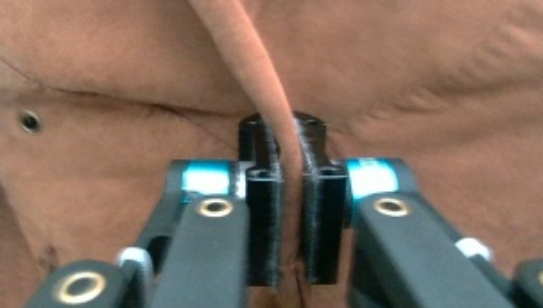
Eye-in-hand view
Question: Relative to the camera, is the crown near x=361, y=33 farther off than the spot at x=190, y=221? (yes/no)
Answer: Yes

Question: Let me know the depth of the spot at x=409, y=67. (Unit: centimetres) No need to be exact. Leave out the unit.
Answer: 12

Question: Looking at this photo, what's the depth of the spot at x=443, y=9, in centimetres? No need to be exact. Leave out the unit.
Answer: 13

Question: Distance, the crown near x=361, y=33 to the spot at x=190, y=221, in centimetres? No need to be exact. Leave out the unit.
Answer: 8

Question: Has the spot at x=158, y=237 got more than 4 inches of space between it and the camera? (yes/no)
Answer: No

